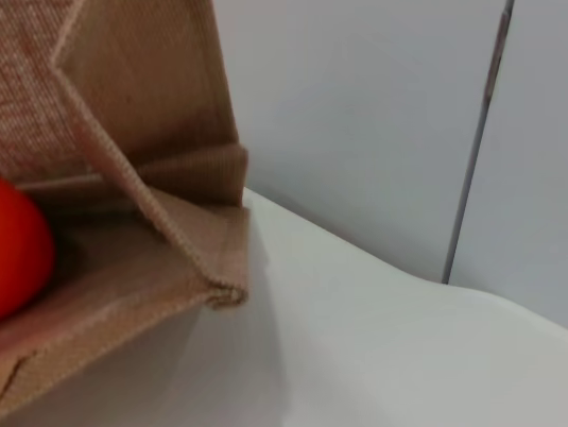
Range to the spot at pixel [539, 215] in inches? Depth: 13.1 inches.
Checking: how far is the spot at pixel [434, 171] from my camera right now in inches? 14.8 inches from the camera.
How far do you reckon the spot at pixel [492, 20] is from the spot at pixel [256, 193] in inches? Straight line: 8.5 inches.
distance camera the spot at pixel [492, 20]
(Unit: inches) Its depth is about 12.9 inches.
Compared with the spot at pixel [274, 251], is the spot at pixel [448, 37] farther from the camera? No
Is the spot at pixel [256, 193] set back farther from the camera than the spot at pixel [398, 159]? Yes
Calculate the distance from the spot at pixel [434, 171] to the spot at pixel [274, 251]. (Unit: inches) Looks like 4.4 inches.
